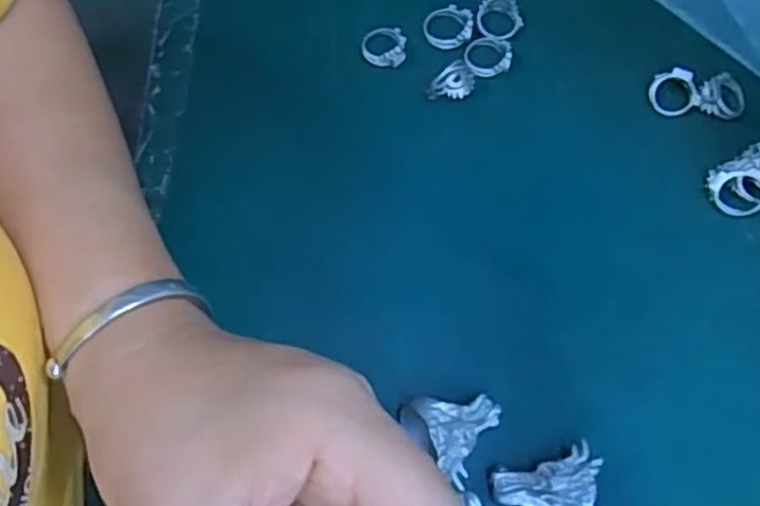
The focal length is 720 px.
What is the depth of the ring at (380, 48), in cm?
35.0
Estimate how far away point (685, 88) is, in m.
0.331
